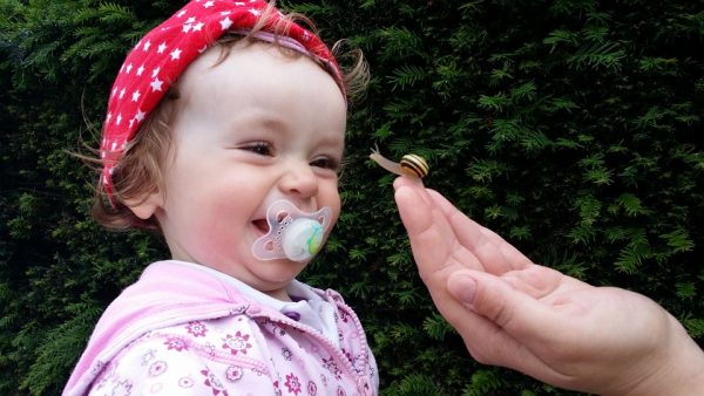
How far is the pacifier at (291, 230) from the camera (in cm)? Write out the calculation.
Edges: (254, 241), (323, 241)
True span ≈ 4.1 cm
Span in pixels = 323 - 254 = 69 px
Focal length ≈ 480 px
Depth = focal length × true span / span in pixels = 480 × 4.1 / 69 = 28.5 cm
